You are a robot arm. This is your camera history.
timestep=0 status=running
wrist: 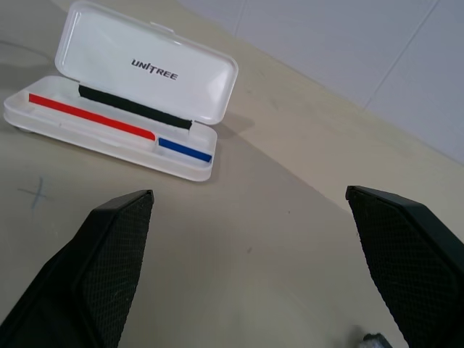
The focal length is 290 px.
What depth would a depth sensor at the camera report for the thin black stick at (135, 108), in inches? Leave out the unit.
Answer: 12.3
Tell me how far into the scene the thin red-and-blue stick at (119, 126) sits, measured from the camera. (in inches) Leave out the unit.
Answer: 11.2
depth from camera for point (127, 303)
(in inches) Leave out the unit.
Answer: 3.0
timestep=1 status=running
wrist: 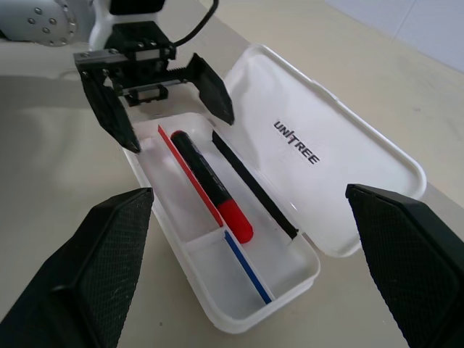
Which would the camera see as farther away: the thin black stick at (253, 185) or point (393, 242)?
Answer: thin black stick at (253, 185)
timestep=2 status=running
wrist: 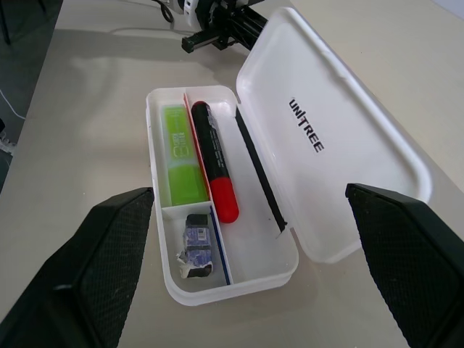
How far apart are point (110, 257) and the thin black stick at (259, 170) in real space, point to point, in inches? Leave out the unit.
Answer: 7.1
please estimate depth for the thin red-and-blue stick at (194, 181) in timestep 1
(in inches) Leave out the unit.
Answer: 9.2
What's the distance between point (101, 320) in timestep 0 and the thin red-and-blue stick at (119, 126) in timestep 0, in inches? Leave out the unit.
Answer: 9.8
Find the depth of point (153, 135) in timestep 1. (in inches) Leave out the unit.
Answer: 10.8
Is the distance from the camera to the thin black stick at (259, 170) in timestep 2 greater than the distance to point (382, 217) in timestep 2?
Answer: yep
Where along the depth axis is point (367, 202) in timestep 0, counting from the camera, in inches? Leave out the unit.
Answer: 3.5
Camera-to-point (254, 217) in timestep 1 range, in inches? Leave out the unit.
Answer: 9.3
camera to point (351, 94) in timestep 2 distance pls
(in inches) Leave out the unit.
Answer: 6.6
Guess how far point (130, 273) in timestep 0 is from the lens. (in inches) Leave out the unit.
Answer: 3.1
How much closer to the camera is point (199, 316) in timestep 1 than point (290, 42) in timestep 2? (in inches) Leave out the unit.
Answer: 1.6
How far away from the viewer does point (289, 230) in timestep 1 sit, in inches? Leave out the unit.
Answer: 8.5
